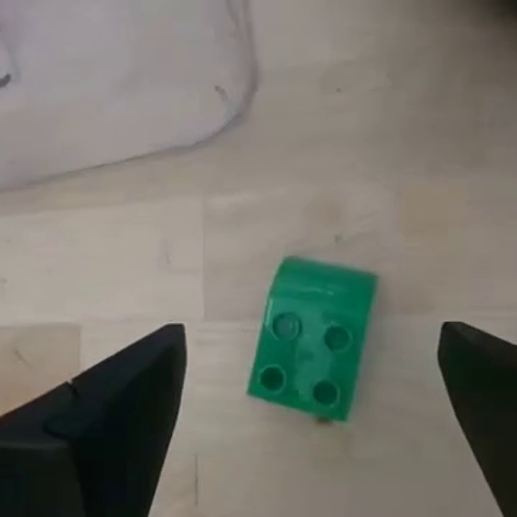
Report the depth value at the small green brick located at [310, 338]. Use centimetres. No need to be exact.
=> 15 centimetres.
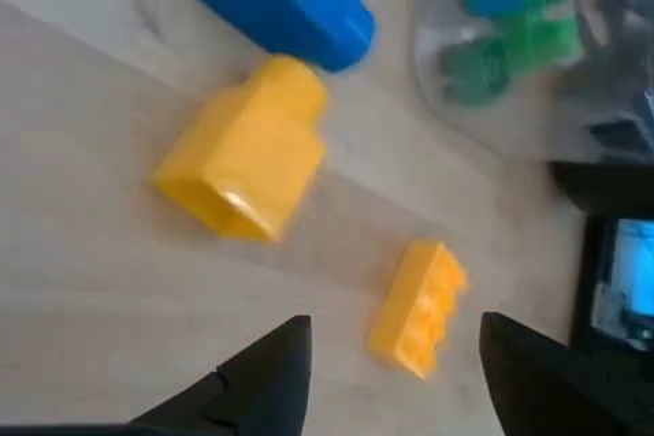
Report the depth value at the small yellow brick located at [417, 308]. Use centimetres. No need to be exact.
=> 22 centimetres.
